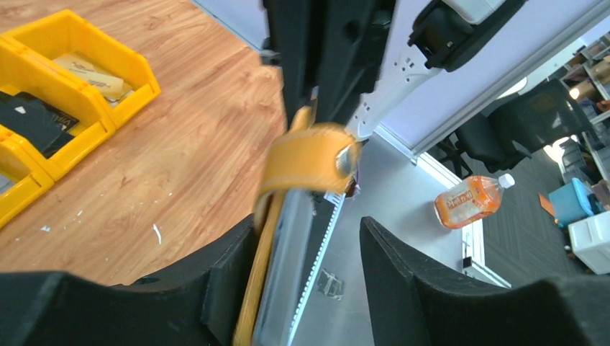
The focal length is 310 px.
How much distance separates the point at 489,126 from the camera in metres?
2.47

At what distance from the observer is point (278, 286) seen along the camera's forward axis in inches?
3.78

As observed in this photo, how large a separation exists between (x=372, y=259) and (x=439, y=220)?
33.03 inches

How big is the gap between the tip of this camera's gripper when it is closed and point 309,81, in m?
0.07

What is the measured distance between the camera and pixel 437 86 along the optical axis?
2.686ft

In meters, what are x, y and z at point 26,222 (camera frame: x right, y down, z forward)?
(-0.374, 0.061, 0.404)

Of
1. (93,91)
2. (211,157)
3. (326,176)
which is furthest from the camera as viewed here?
(211,157)

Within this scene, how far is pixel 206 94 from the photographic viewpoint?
67.2 cm

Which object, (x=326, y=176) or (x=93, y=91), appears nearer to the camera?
(x=326, y=176)

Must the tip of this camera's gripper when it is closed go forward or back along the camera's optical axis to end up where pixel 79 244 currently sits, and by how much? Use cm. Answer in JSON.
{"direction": "forward", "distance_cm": 27.1}

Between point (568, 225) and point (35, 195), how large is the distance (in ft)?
13.34

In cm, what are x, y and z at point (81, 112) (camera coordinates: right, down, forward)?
(-35.6, -9.9, 47.7)

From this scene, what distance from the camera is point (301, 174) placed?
9.6 centimetres

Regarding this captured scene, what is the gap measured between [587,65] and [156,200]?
6559mm

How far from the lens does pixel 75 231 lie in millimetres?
426

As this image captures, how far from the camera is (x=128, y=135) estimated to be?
1.755 feet

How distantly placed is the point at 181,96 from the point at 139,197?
0.24 meters

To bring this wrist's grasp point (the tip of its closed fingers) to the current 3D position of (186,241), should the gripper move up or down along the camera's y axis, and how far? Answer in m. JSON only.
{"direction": "down", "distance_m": 0.086}

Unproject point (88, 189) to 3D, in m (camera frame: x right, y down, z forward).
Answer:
(-0.333, 0.020, 0.460)

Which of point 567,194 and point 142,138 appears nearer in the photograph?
point 142,138

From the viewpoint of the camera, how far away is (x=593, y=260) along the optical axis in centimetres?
285.6

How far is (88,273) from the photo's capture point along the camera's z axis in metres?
0.41

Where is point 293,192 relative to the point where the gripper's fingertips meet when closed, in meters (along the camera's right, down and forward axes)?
(-0.005, -0.013, -0.050)

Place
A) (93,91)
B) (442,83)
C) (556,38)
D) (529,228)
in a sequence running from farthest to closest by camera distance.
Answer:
(529,228)
(442,83)
(556,38)
(93,91)

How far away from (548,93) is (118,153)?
2.80m

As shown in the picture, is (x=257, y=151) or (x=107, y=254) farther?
(x=257, y=151)

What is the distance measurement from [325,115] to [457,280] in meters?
0.10
